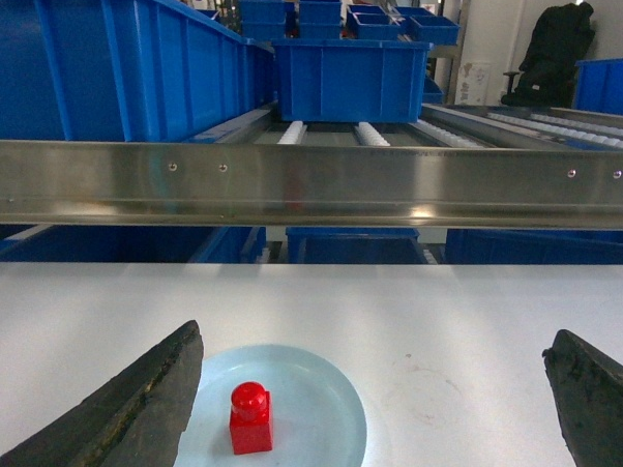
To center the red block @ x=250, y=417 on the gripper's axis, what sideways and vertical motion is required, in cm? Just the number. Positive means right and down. [-7.8, 20.0]
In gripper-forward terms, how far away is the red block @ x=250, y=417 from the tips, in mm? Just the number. 126
